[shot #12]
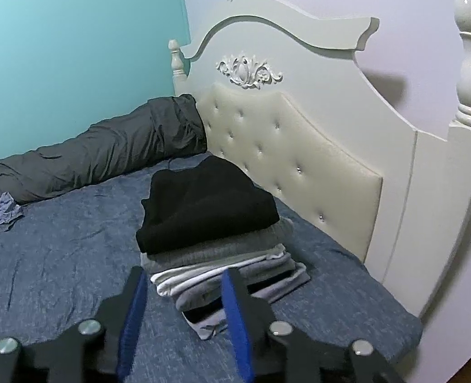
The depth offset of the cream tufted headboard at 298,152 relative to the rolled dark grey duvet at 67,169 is -348 mm.
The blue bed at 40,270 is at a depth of 658 mm.
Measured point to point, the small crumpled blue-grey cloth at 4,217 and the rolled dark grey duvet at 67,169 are 369 mm apart.
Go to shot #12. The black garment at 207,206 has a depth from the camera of 450 mm.
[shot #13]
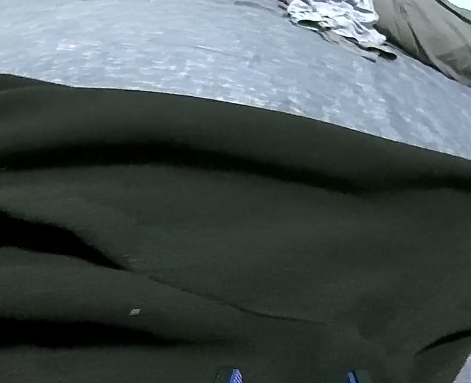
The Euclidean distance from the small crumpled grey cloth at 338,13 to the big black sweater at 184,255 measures 640 mm.
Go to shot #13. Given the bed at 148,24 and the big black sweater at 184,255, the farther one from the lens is the bed.
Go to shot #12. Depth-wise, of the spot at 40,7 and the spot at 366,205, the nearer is the spot at 366,205.
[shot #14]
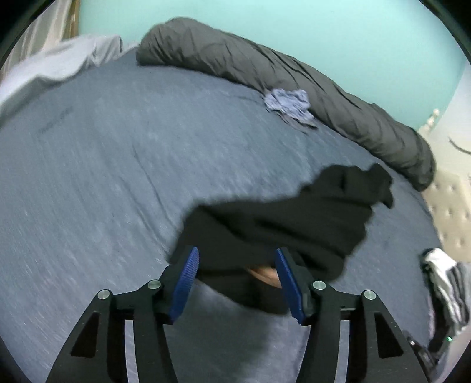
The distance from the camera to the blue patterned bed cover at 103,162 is 243 mm.
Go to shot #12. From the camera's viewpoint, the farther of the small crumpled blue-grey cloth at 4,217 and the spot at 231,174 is the small crumpled blue-grey cloth at 4,217.
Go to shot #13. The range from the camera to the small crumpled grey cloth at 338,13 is 627 mm.
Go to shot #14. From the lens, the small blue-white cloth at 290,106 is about 569 mm away.
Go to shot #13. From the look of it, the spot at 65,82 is 276 mm from the camera.
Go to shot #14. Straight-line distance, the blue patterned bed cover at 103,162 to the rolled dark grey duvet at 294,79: 727 mm.
